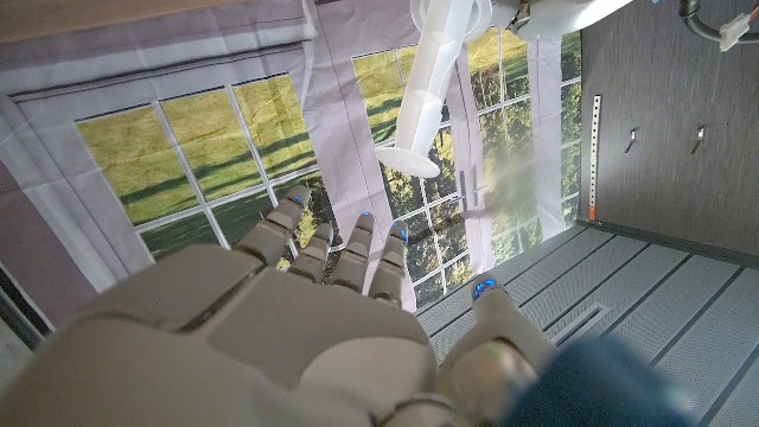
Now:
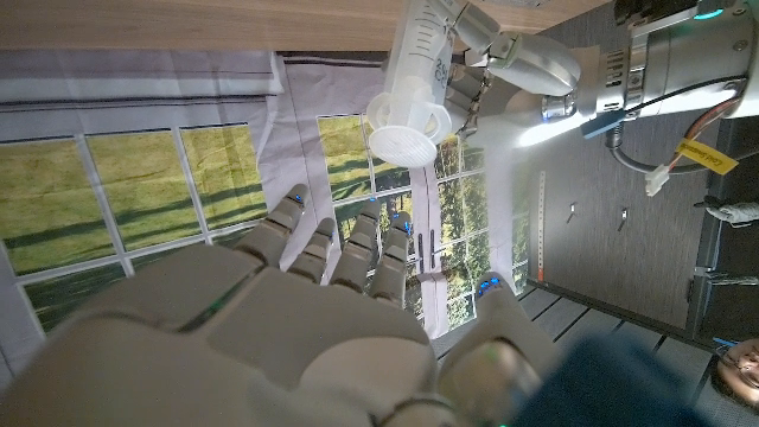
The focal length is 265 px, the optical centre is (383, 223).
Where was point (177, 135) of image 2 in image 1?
[230, 92]
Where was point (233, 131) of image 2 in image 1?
[277, 82]
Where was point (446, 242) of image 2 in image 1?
[489, 178]
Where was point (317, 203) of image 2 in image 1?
[360, 147]
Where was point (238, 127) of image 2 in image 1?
[281, 78]
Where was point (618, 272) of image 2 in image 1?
[688, 201]
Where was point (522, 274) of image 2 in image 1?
[572, 208]
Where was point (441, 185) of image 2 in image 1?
[482, 117]
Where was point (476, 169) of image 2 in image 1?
[520, 95]
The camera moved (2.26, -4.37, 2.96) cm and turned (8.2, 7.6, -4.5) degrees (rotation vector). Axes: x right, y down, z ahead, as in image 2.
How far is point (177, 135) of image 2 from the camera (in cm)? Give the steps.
In image 1: (230, 92)
Lens distortion: small, but non-square pixels can throw off triangulation
Depth ≈ 49.8 cm
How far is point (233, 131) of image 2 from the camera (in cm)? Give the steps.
In image 1: (277, 82)
Lens distortion: small, but non-square pixels can throw off triangulation
Depth ≈ 54.1 cm
